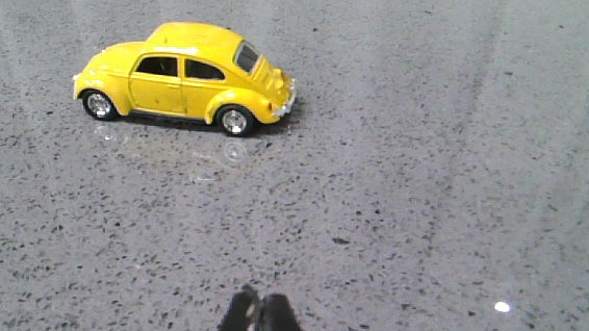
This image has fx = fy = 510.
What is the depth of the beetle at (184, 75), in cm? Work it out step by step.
Physical size ≈ 10.5 cm
Edge pixels: (86, 64), (296, 88)
Size in the image = √((296 − 86)² + (88 − 64)²) = 211 px
Depth = focal length × physical size ÷ size in the image = 510 × 10.5 ÷ 211 = 25.4 cm
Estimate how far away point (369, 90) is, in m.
0.284
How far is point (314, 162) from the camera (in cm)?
22.9
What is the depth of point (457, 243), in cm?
18.9
